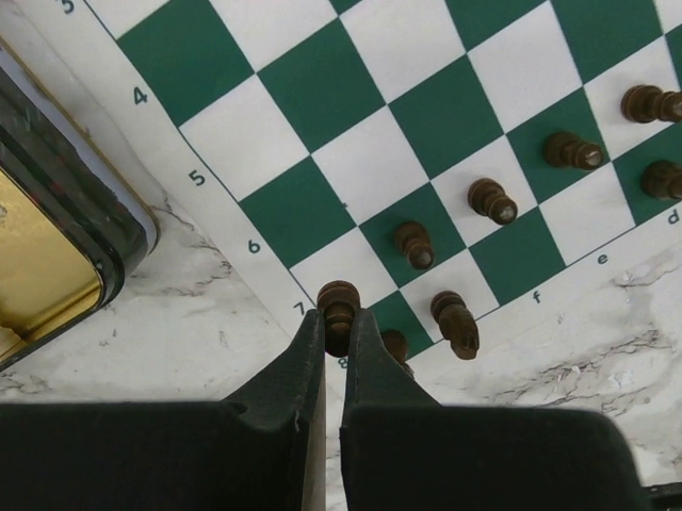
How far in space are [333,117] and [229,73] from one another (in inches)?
1.67

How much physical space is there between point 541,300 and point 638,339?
0.07 m

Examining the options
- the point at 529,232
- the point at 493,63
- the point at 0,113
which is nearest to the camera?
the point at 0,113

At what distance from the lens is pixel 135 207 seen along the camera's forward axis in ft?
0.62

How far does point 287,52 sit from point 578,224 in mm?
149

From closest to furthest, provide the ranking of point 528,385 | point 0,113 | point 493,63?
1. point 0,113
2. point 493,63
3. point 528,385

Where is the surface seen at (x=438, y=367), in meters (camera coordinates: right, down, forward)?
(0.050, 0.058, 0.235)

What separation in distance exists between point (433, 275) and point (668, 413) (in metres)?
0.18

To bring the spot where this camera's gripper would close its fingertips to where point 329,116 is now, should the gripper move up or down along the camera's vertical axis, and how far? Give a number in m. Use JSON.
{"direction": "up", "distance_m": 0.076}

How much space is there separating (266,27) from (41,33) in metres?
0.08

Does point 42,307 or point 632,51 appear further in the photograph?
point 42,307

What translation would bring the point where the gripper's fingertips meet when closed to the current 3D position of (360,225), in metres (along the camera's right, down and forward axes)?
(0.008, -0.034, 0.055)

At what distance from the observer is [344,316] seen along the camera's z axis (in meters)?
0.14

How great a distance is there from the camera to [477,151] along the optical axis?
194mm

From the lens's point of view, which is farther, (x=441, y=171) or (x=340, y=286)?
(x=441, y=171)

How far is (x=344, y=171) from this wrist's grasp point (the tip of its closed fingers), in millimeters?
72

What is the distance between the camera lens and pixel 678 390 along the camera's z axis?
252 millimetres

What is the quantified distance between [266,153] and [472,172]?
0.287ft

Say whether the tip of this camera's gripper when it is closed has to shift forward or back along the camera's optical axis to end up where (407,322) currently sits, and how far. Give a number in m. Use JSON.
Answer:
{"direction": "forward", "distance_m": 0.074}

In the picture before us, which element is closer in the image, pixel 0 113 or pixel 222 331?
pixel 0 113

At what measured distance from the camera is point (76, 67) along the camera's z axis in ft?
0.58

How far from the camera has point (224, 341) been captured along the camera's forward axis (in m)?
0.22

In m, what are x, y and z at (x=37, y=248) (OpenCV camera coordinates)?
(-0.128, -0.003, 0.201)

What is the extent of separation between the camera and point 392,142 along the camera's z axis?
191 millimetres

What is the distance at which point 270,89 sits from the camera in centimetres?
18.2

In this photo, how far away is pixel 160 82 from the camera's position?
0.587ft

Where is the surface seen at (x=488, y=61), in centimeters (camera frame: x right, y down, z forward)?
(5.9, -7.8, 18.1)
